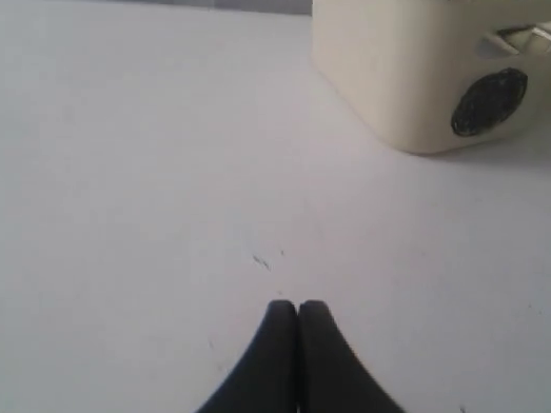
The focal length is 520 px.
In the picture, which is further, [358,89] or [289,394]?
[358,89]

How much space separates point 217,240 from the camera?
349 mm

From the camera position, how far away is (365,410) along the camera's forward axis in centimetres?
7.4

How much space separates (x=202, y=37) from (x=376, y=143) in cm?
29.2

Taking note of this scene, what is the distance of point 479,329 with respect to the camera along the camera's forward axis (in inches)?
11.91

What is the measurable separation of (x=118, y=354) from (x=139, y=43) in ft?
1.41

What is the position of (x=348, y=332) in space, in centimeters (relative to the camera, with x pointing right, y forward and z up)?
(4.1, 29.5, -7.2)

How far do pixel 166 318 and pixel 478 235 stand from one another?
22.3 centimetres

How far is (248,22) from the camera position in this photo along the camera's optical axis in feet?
2.23

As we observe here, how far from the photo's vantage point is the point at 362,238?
0.36 m

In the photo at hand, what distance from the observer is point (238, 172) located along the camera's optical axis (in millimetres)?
414

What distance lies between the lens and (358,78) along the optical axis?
1.527 feet

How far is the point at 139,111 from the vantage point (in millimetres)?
483

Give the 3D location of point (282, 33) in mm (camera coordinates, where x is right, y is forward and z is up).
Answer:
(10, 660, 221)

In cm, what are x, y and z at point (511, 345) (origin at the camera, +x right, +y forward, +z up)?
(13.4, 29.5, -7.9)

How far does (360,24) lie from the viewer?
43.1 cm

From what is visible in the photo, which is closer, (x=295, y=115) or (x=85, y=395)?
(x=85, y=395)

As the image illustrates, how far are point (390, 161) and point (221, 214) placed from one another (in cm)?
15.6

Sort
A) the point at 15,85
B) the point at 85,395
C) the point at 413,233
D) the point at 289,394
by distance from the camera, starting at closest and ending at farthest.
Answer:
the point at 289,394
the point at 85,395
the point at 413,233
the point at 15,85

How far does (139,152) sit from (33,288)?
153mm

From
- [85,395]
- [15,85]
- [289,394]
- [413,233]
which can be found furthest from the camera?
[15,85]

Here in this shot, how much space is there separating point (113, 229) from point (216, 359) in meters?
0.13

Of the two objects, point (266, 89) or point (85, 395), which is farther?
point (266, 89)
